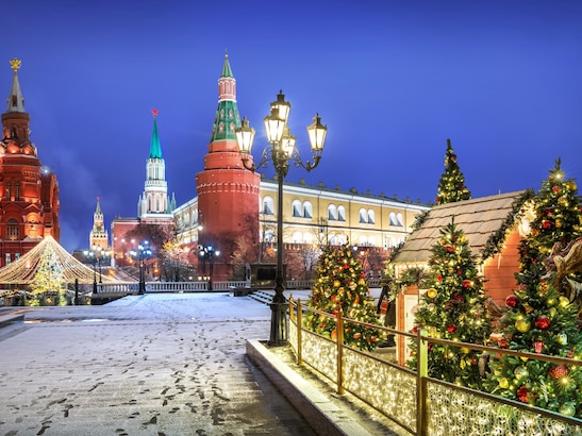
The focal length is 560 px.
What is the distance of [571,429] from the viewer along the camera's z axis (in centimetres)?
324

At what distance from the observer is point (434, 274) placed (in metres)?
7.12

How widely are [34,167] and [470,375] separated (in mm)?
72079

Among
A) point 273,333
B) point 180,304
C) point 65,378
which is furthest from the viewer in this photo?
point 180,304

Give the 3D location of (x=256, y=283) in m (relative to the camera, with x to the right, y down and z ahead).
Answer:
(-2.17, 4.17, 35.75)

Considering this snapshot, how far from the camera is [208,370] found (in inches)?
374

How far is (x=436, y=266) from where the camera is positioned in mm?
7123

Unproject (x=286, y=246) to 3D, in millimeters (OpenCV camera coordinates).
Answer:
(-521, 3443, 68374)

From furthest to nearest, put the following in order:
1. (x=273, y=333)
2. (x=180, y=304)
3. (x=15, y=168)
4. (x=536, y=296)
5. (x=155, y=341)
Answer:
(x=15, y=168), (x=180, y=304), (x=155, y=341), (x=273, y=333), (x=536, y=296)

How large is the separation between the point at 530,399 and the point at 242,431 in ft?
10.2

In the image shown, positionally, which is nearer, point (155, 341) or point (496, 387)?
point (496, 387)

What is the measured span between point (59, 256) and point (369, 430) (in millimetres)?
31832

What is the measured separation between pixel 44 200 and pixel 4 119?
36.7 ft

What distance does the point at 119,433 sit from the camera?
19.6 feet

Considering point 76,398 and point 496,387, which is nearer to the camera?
point 496,387

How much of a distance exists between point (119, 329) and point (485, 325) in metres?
12.0

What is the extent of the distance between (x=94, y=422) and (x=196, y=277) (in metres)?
56.0

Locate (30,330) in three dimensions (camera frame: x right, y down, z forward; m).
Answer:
(-7.58, 3.26, 16.29)

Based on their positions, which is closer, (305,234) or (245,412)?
(245,412)

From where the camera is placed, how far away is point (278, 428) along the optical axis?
619 centimetres

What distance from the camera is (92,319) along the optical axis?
63.8 feet

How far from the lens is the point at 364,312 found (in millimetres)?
10150

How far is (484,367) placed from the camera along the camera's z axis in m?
6.65
